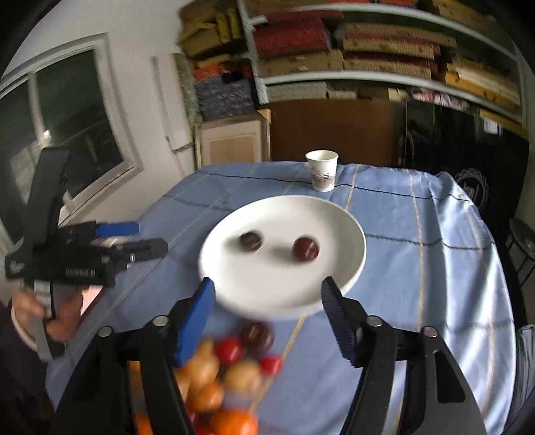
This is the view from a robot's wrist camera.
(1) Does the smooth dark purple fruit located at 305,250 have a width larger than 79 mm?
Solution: no
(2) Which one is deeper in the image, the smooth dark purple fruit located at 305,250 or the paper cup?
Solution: paper cup
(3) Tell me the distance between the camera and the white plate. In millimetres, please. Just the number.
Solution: 287
